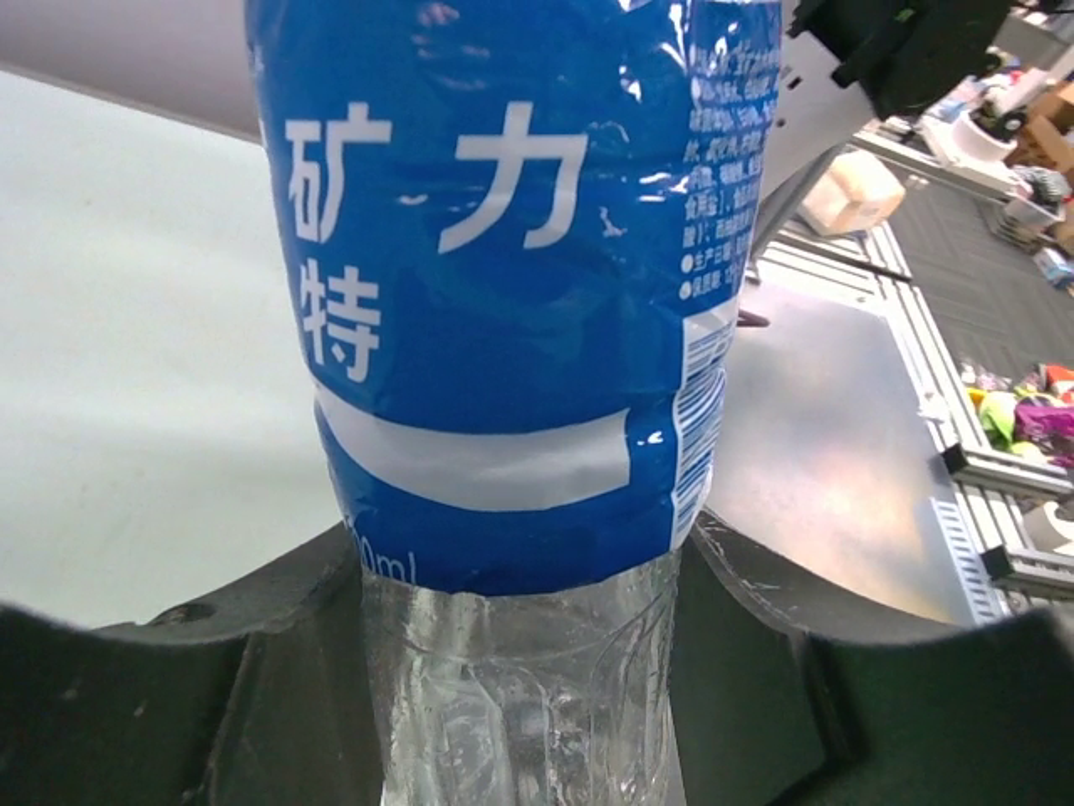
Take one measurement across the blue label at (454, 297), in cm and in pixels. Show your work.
Real span ≈ 5.6 cm
Opposite edges: (292, 297), (735, 297)
Apparent span = 735 - 292 = 443 px
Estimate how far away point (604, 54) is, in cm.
6.5
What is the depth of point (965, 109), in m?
1.199
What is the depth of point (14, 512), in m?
0.403
